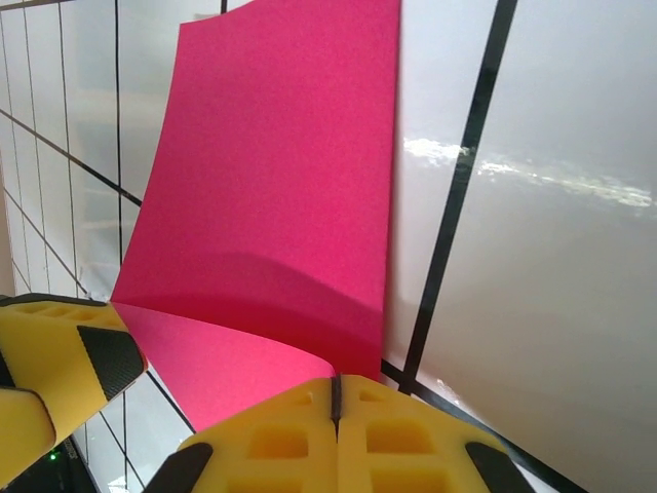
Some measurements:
Of pixel (94, 386) and pixel (463, 230), the more distant from the viewpoint is pixel (94, 386).
The distance between the camera and pixel (294, 266) comes out to 12cm.
Pixel (393, 53) appears at a camera distance of 9cm.
